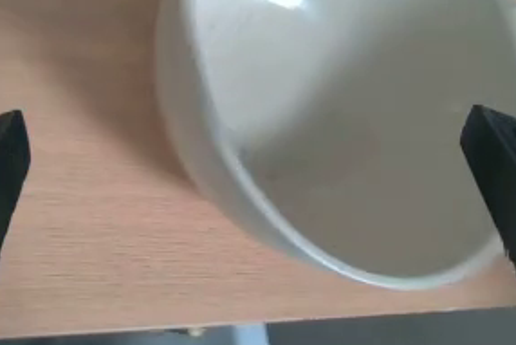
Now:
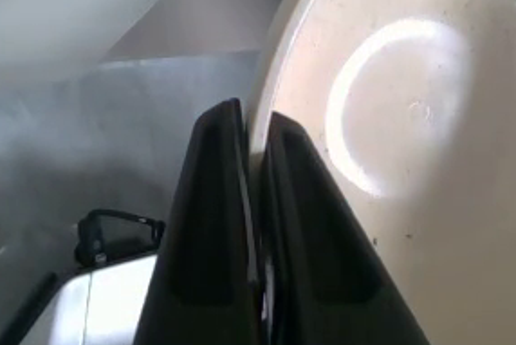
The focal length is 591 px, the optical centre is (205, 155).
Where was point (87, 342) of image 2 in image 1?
out of view
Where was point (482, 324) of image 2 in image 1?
out of view
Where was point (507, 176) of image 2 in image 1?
out of view
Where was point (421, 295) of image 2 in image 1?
out of view
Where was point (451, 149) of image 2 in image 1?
out of view
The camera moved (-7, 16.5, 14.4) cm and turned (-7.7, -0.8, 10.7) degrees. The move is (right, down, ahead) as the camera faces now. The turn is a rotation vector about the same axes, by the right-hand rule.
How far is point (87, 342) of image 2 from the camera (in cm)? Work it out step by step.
In image 1: out of view, so can't triangulate
Estimated depth ~ 54.8 cm
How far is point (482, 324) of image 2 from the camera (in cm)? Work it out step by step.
In image 1: out of view, so can't triangulate
Estimated depth ~ 17.4 cm
